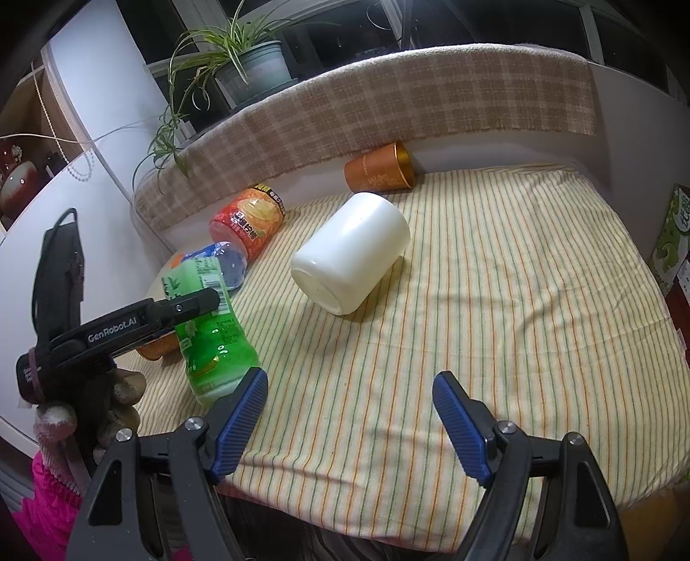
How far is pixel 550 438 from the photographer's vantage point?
11.6cm

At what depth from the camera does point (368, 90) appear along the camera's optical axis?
27.2cm

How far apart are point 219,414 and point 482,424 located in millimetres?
90

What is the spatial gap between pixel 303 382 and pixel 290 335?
0.055 meters

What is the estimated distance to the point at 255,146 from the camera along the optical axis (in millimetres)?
361

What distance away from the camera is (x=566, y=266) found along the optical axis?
184 millimetres

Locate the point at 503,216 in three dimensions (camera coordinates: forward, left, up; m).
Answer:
(0.247, -0.174, 0.092)

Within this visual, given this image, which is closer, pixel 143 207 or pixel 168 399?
pixel 168 399

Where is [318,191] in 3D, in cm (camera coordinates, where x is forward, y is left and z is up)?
(42.0, 4.9, 18.1)

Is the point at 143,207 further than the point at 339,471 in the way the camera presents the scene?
Yes

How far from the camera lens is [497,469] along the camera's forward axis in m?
0.054

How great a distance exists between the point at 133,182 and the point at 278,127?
0.471 m

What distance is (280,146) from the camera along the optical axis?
0.361 meters

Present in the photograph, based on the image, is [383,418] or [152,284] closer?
[383,418]

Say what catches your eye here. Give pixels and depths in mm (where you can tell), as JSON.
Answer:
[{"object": "striped cloth", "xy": [495, 302], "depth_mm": 196}, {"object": "potted spider plant", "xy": [255, 64]}, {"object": "green carton", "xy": [672, 233]}, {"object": "plaid blanket", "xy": [388, 108], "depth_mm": 288}]

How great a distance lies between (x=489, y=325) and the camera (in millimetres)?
187

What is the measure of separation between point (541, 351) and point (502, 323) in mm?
40

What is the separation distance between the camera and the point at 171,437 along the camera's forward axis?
0.202ft
